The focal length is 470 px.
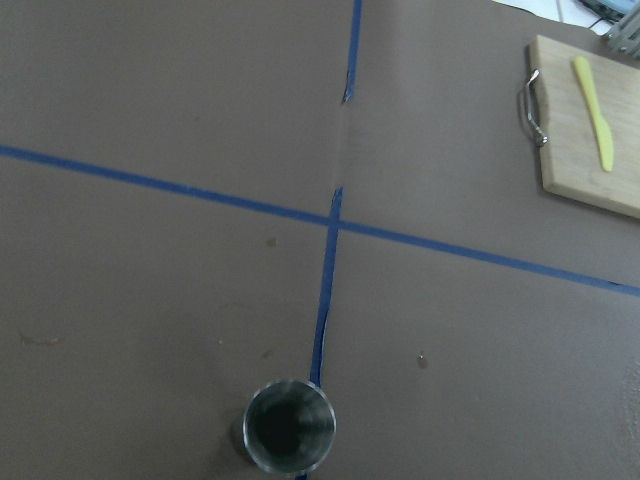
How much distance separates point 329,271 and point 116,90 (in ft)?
0.849

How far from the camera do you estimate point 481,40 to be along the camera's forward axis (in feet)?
1.940

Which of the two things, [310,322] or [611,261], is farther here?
[611,261]

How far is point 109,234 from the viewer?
375 mm

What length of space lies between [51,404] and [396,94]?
433mm

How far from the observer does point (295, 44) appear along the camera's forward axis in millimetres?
510

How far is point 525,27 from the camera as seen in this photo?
2.056ft

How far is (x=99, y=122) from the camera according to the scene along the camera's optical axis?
41.3cm

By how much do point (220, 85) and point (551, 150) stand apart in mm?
363

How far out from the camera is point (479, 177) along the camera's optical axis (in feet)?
1.629

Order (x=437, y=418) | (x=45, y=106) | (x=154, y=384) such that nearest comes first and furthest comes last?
(x=154, y=384) < (x=437, y=418) < (x=45, y=106)

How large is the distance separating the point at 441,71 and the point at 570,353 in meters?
0.340

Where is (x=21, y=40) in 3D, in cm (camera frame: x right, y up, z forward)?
(-27.7, 18.7, 42.8)

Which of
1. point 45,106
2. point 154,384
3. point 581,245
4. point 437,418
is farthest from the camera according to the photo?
point 581,245

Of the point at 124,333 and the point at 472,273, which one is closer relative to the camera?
the point at 124,333

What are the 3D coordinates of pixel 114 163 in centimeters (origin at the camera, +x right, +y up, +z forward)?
(-17.8, 6.8, 40.1)

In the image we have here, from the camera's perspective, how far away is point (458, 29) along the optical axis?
1.934 ft

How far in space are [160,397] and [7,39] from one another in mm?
357

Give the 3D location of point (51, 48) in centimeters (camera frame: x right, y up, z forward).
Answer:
(-25.2, 18.2, 43.2)

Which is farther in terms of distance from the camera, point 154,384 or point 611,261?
point 611,261

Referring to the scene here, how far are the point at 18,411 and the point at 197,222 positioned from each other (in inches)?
7.28

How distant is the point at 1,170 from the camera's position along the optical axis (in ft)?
1.229

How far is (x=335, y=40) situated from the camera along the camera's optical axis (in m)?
0.527
